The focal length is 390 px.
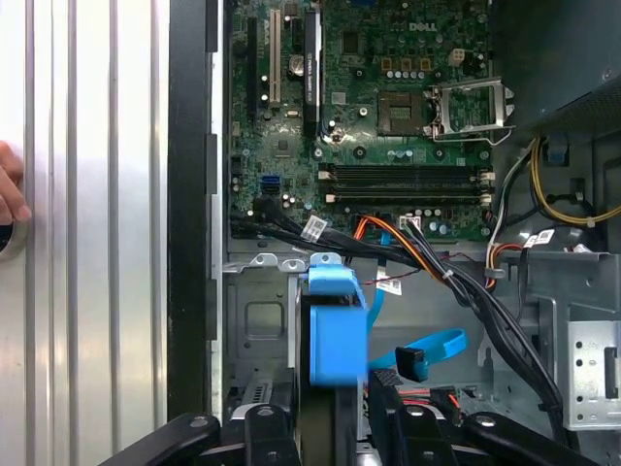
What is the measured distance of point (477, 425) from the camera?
0.345 feet

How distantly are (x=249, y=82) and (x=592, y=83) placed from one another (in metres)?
0.263

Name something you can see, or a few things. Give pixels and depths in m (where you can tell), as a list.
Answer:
- drive cage [257,320]: 0.365 m
- disk [338,340]

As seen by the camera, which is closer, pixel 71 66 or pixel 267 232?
pixel 267 232

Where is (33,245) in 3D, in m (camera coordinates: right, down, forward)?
(-0.263, 0.007, 0.365)

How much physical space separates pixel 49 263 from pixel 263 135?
239 millimetres

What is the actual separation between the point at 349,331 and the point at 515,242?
11.98 inches

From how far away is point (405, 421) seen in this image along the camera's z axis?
0.104 m

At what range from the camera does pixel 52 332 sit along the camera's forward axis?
14.30 inches

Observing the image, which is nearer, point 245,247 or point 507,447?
point 507,447

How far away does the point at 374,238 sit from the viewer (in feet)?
1.084

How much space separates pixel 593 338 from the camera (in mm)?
212

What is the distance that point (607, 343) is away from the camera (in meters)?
0.213

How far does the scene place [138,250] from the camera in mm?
368

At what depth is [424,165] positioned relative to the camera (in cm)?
35.3

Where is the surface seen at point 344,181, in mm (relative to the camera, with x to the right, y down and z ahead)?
(33, -51, 346)

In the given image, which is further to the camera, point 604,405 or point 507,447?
point 604,405

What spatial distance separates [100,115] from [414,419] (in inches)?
15.32
